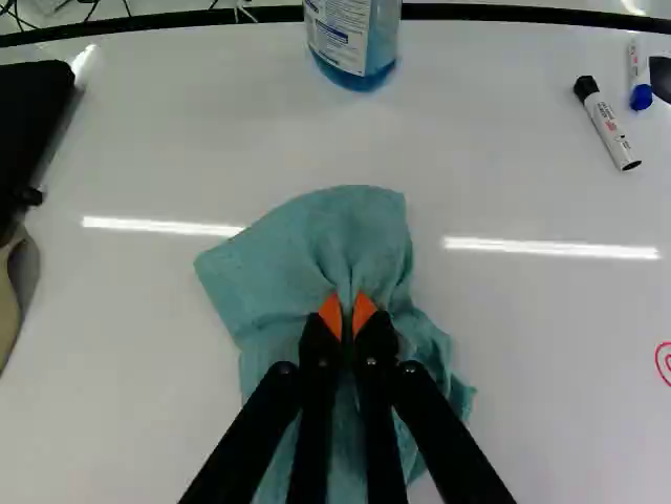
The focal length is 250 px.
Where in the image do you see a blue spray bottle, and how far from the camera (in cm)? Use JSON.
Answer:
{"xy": [354, 41], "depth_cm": 23.8}

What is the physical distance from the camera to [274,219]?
0.667 ft

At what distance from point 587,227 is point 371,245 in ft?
0.699

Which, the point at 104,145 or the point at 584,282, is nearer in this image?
the point at 584,282

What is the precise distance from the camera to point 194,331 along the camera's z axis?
21.4cm

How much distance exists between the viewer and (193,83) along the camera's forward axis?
0.303m

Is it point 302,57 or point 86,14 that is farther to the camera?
point 86,14

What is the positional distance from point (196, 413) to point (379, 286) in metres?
0.175

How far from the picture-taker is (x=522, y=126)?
26.5 centimetres

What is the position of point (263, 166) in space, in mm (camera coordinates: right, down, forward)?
(-85, -100, 262)

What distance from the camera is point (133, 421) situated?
194mm

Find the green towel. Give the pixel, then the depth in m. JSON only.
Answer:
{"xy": [314, 253], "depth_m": 0.184}

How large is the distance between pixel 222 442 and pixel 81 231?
28.7 centimetres

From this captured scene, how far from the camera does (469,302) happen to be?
212mm

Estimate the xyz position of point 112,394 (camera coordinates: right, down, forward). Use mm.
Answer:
(-190, 109, 200)

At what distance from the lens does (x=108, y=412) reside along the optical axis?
196 millimetres

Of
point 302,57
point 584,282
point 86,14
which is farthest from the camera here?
point 86,14

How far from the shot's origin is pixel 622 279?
0.211 metres

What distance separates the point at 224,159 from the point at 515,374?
33.7cm
